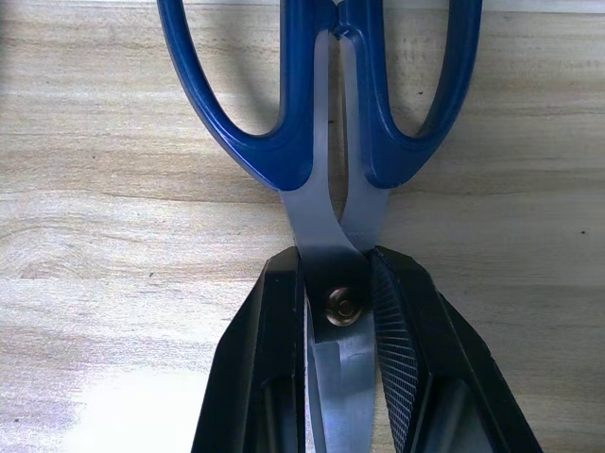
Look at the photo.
Input: In terms of depth, which comes first from the camera: the spot at pixel (379, 296) or the spot at pixel (432, 191)?
Output: The spot at pixel (379, 296) is nearer the lens.
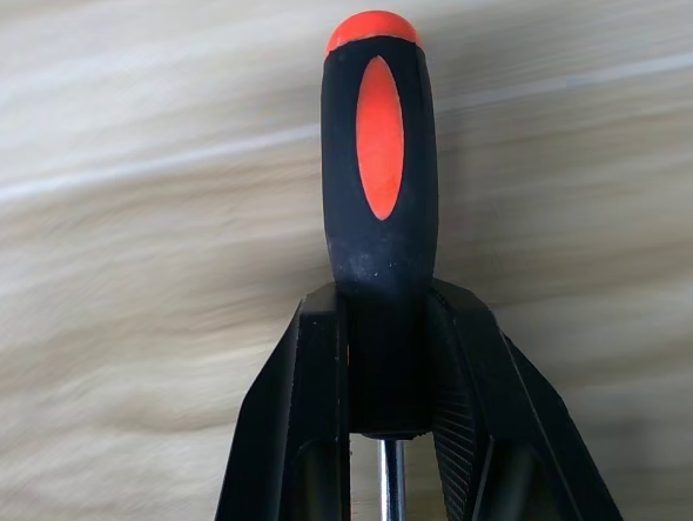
Input: In terms of depth, which comes first from the camera: the screwdriver at (378, 220) or the spot at pixel (212, 274)?
Output: The screwdriver at (378, 220) is nearer the lens.
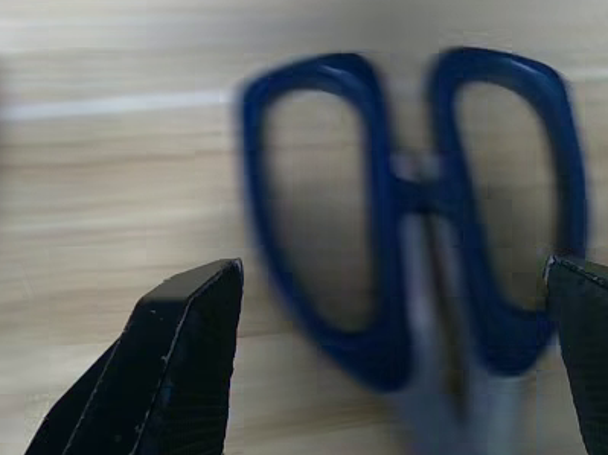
Input: In terms of depth, which comes first from the camera: the spot at pixel (124, 209) or the spot at pixel (433, 399)?
Output: The spot at pixel (433, 399) is nearer the lens.
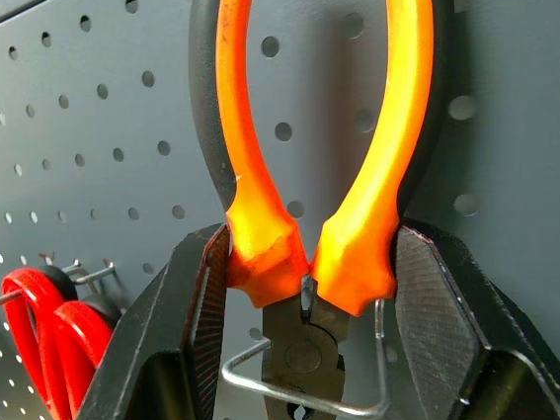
Input: In terms of depth, which comes first from the camera: the spot at pixel (375, 263) or the spot at pixel (113, 145)?
Output: The spot at pixel (375, 263) is nearer the lens.
